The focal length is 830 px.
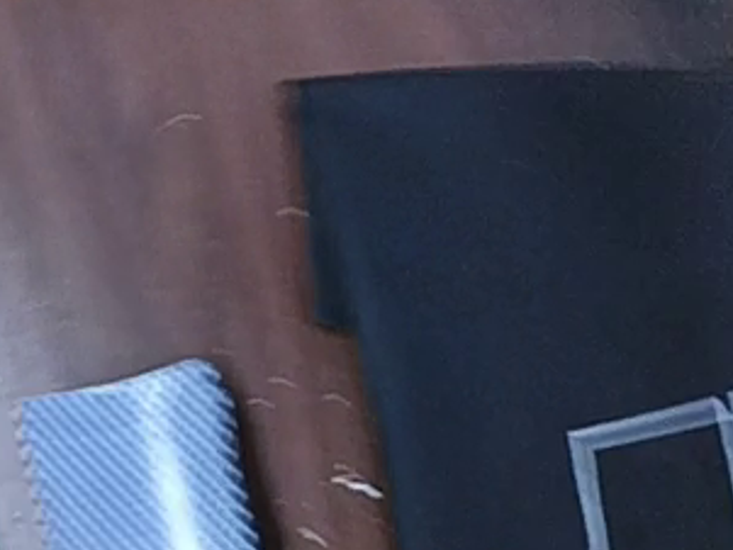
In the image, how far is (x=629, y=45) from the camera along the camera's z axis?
357 millimetres

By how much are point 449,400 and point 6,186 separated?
0.587ft

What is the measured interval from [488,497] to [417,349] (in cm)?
5.6

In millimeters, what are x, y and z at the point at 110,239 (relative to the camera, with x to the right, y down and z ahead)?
(-91, -14, 286)

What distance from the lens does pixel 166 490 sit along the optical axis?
230 mm

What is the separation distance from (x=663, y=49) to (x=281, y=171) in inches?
7.47

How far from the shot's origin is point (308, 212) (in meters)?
0.291

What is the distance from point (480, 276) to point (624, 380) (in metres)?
0.067

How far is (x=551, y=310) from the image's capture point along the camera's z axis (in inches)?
11.83

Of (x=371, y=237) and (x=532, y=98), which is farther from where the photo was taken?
(x=532, y=98)

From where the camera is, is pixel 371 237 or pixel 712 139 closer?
pixel 371 237

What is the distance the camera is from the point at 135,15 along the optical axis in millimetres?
320

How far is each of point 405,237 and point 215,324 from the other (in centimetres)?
7.4

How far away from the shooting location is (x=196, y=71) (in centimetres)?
31.5

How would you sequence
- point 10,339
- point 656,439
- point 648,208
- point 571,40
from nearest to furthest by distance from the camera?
1. point 10,339
2. point 656,439
3. point 648,208
4. point 571,40

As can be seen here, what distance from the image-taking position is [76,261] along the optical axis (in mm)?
282

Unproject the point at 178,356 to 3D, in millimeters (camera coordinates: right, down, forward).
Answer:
(-64, 28, 277)

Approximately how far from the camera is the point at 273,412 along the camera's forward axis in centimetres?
27.6

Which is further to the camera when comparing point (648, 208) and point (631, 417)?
point (648, 208)

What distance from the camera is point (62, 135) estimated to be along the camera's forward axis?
0.297 meters

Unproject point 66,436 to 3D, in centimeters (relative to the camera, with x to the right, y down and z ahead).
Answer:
(-8.8, 4.7, 23.0)

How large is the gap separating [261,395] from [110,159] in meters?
0.105

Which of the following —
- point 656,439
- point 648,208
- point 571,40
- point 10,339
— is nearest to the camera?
point 10,339
